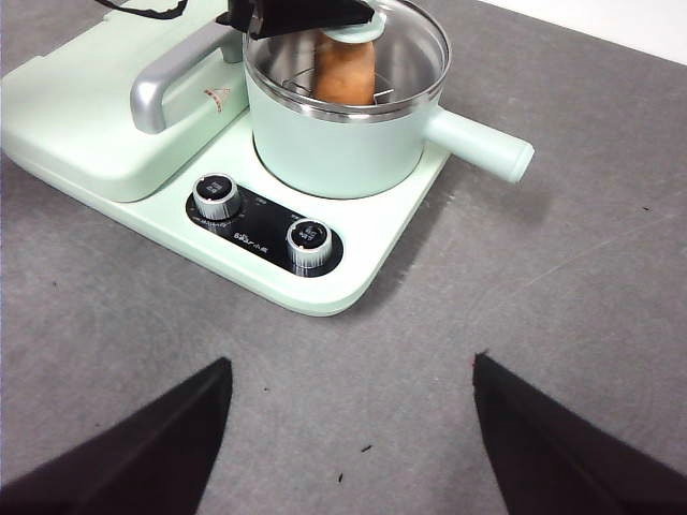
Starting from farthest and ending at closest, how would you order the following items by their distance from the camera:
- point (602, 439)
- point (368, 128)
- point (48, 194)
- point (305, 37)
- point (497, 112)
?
point (497, 112)
point (48, 194)
point (305, 37)
point (368, 128)
point (602, 439)

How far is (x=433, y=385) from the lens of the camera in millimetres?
371

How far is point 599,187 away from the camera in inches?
19.77

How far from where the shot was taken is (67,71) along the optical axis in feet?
1.373

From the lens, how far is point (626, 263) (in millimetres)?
448

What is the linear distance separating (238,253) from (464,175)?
10.17 inches

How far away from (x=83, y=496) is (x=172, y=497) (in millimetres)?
27

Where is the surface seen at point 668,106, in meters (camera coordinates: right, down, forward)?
(0.382, -0.180, 0.586)

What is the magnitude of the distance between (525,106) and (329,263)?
35.4 centimetres

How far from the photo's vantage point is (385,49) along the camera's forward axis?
0.417 m

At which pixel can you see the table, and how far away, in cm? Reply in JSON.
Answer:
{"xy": [558, 311], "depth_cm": 41.5}

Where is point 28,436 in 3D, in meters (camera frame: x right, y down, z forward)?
(-0.222, 0.124, 0.333)

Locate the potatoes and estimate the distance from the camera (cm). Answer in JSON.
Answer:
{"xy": [344, 72], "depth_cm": 36.1}

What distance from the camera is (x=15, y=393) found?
0.348 m

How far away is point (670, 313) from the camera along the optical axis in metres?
0.420

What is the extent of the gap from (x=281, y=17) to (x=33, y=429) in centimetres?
32.8

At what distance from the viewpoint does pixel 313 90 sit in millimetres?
383

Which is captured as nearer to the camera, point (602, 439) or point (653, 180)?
point (602, 439)

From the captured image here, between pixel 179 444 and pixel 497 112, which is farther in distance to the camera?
pixel 497 112
